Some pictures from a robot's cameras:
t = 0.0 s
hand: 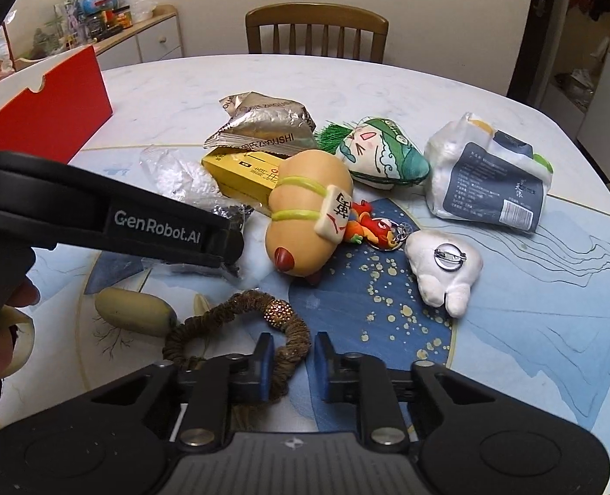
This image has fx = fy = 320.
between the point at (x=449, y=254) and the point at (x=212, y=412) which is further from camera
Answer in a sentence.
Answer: In terms of distance to the camera, between the point at (x=449, y=254) and the point at (x=212, y=412) the larger belongs to the point at (x=449, y=254).
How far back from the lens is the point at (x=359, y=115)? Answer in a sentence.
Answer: The point at (x=359, y=115) appears at a camera distance of 13.4 in.
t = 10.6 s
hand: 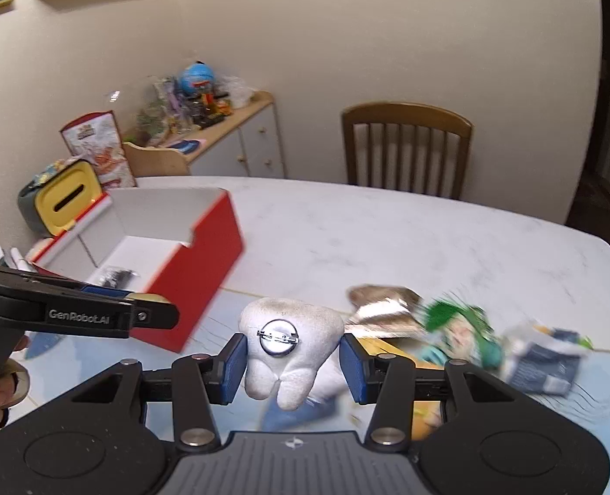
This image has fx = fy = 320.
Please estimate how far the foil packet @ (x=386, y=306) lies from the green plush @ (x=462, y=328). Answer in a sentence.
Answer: The distance from the foil packet @ (x=386, y=306) to the green plush @ (x=462, y=328) is 3.5 in.
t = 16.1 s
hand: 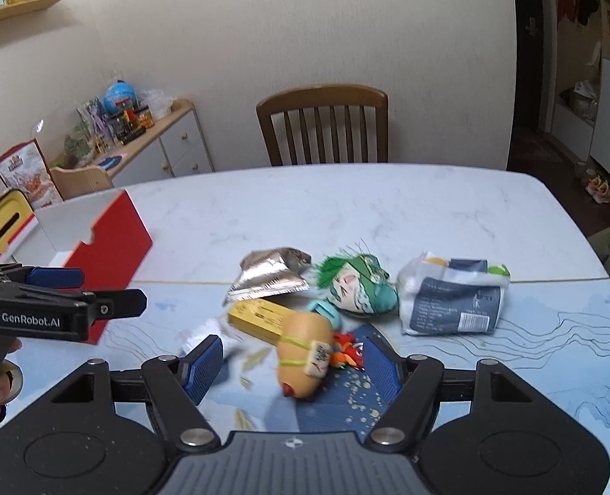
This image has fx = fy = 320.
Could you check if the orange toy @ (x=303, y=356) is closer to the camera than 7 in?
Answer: nope
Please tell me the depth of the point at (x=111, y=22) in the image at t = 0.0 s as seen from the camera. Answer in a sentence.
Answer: The point at (x=111, y=22) in the image at t = 0.0 s is at a depth of 28.9 in.
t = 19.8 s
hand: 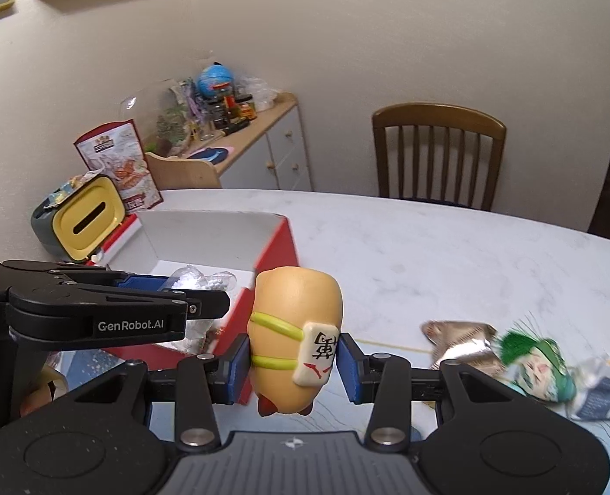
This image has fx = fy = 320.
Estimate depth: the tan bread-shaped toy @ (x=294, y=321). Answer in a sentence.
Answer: The range from the camera to the tan bread-shaped toy @ (x=294, y=321) is 5.1 in.
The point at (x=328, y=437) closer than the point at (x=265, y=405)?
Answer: yep
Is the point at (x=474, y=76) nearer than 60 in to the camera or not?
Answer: yep
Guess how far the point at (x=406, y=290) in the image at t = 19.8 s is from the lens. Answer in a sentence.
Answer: The camera sees the point at (x=406, y=290) in the image at t = 19.8 s at a depth of 16.7 in.
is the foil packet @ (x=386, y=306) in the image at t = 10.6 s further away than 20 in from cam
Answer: nope
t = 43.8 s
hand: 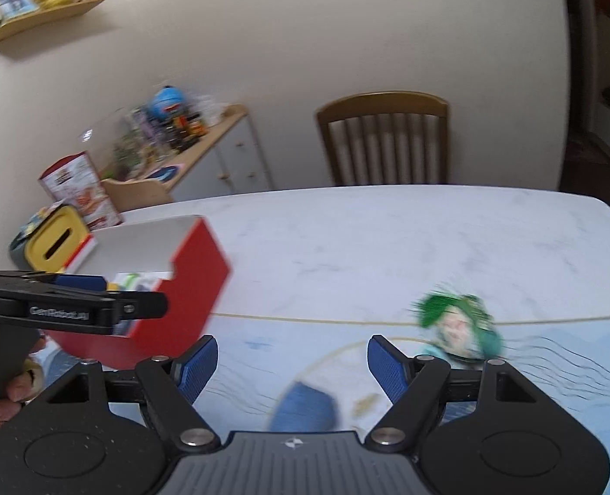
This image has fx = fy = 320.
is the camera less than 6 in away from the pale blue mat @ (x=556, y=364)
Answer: nope
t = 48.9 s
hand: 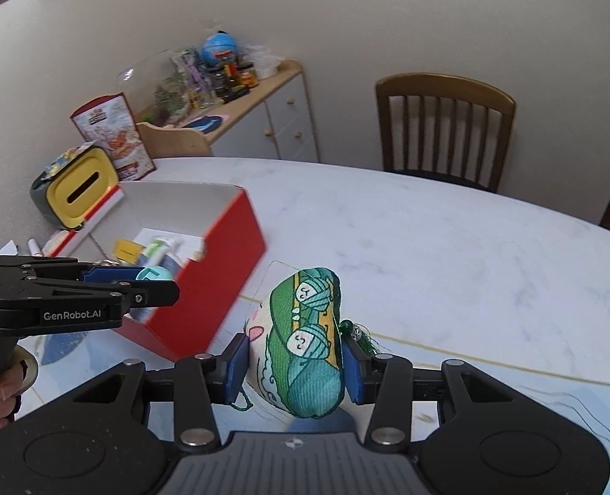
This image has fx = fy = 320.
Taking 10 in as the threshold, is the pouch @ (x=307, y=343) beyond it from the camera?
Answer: nope
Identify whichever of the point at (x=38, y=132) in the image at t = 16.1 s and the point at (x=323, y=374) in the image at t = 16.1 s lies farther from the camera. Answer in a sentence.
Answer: Of the point at (x=38, y=132) in the image at t = 16.1 s and the point at (x=323, y=374) in the image at t = 16.1 s, the one sitting further away is the point at (x=38, y=132) in the image at t = 16.1 s.
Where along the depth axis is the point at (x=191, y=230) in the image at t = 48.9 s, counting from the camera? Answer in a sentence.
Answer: From the lens, the point at (x=191, y=230) in the image at t = 48.9 s is about 20.1 in away.
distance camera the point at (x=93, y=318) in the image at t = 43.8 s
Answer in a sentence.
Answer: The picture puts the point at (x=93, y=318) in the image at t = 43.8 s at a depth of 6.1 in.
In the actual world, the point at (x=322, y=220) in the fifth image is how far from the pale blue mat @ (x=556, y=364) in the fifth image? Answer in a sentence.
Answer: A straight line from the point at (x=322, y=220) in the fifth image to the pale blue mat @ (x=556, y=364) in the fifth image would be 16.5 in long.
